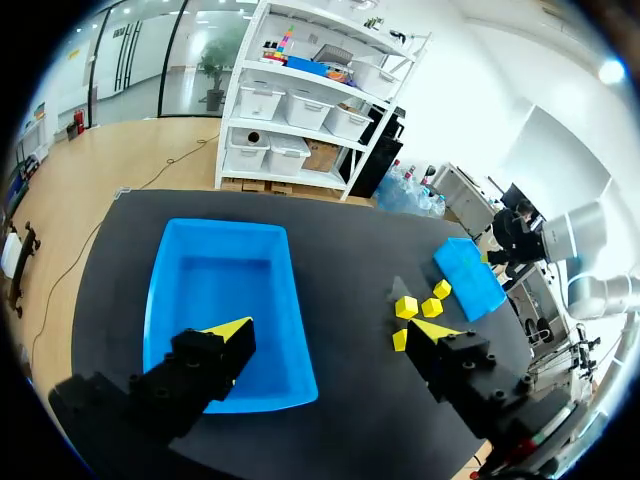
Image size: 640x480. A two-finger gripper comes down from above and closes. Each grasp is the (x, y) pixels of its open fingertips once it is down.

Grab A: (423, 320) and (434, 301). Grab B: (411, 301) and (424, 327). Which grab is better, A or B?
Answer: A

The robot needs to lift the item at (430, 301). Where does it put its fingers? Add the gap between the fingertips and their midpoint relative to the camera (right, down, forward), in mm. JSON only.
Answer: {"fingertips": [[425, 297], [432, 324]], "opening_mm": 66, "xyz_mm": [206, 137, 388]}

